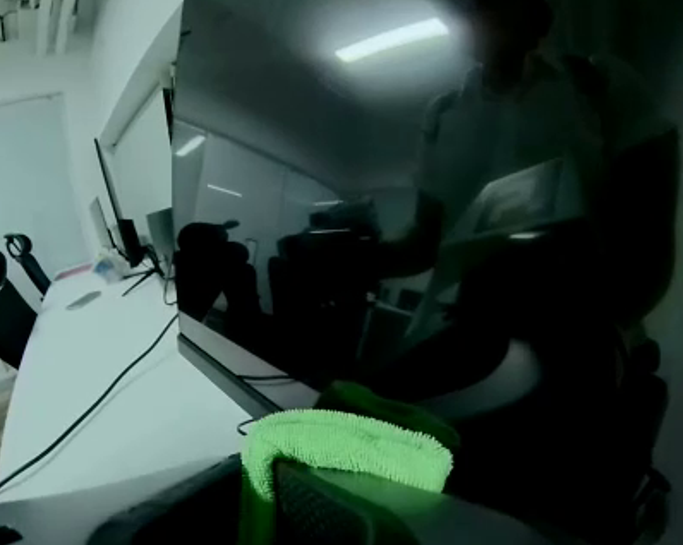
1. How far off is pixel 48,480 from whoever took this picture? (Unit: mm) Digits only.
99
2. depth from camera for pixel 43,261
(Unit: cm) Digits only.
135.5
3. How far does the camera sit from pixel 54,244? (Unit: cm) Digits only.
143.0
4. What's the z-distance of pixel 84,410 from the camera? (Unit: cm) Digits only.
20.5
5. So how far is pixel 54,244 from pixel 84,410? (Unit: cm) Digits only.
247.7
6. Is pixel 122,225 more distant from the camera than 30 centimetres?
Yes.
